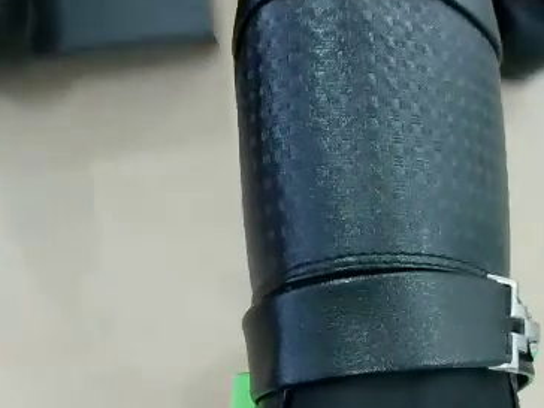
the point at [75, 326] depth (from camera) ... 389 millimetres
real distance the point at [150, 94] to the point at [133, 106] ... 16 millimetres
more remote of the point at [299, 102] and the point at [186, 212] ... the point at [186, 212]
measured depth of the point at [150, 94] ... 427 millimetres
